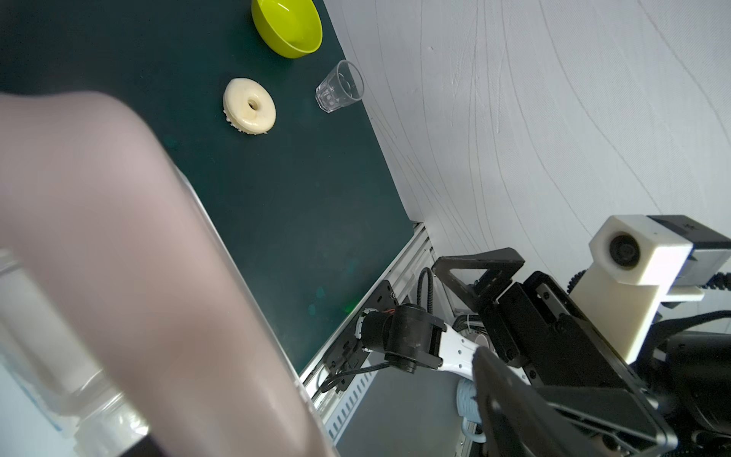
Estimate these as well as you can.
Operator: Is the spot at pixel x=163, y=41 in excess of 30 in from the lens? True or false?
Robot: false
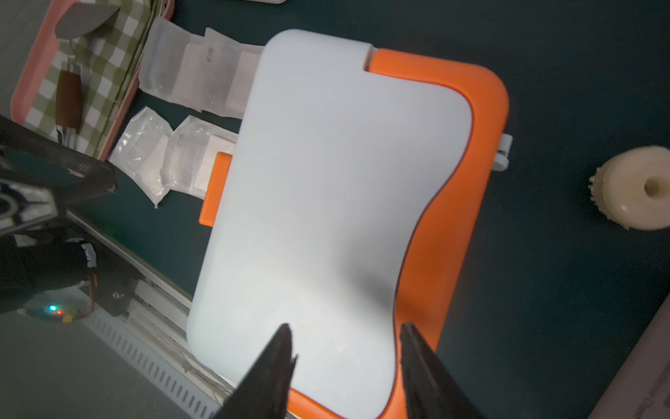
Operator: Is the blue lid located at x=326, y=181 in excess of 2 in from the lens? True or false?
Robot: true
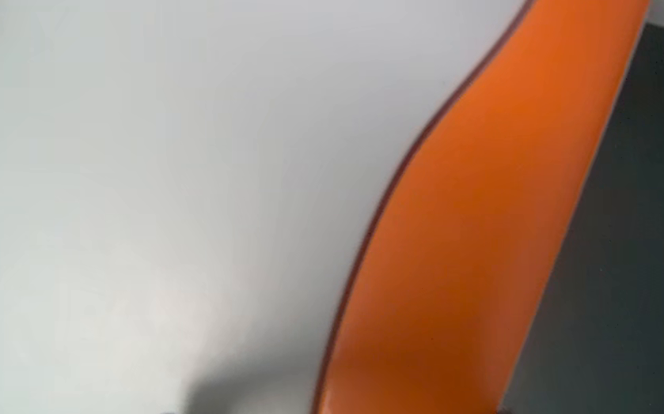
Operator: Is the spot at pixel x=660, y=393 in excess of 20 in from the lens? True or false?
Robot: false
